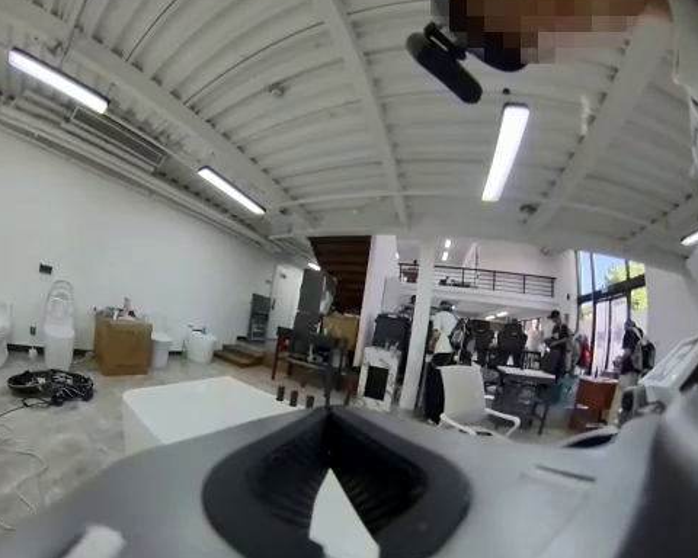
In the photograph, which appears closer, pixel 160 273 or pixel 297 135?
pixel 297 135

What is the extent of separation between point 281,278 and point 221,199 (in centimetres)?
249.2

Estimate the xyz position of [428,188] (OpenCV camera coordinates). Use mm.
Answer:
(1001, -1148, 2647)

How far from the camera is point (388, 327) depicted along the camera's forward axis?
3.342 meters

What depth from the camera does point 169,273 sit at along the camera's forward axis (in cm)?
279.9

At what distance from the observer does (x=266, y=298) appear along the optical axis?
483.9 cm

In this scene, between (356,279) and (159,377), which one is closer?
(159,377)

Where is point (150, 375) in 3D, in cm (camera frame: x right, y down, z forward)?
(-240.4, 113.7, 186.1)

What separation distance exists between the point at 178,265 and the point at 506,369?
5183 mm

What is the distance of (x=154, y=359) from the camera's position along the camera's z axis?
2.111 metres

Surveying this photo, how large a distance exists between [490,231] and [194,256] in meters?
4.769

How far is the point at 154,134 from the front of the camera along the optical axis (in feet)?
5.819

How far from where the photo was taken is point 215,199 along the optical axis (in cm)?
339.1

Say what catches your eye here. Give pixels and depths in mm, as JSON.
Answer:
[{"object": "bathtub", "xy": [194, 406], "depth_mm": 775}]

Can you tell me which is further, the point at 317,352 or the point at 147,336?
the point at 317,352

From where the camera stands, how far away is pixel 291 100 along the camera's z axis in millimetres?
1632

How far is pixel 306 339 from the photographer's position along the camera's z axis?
9.794 ft

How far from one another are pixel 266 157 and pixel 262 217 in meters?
1.688
